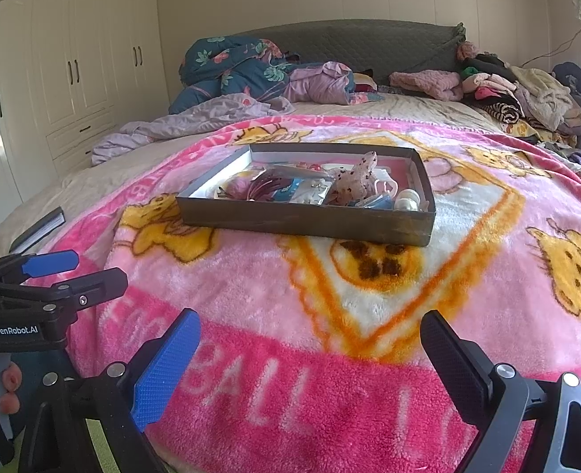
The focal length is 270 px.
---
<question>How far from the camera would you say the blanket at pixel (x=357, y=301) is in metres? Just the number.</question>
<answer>0.220</answer>
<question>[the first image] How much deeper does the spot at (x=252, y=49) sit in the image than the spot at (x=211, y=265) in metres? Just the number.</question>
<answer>0.996</answer>
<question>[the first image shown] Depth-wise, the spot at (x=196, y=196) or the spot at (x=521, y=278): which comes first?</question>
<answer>spot at (x=521, y=278)</answer>
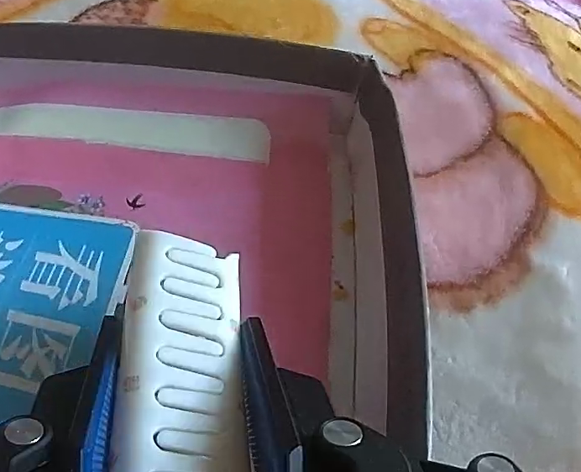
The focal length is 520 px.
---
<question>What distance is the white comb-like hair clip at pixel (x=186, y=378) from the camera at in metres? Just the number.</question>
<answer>0.099</answer>
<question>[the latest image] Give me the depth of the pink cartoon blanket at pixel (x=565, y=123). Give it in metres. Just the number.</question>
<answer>0.265</answer>
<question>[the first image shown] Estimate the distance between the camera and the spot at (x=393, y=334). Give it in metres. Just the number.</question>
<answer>0.187</answer>
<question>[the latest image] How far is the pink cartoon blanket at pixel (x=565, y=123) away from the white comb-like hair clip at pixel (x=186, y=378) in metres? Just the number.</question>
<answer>0.263</answer>
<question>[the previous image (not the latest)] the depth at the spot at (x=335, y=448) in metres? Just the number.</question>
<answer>0.128</answer>
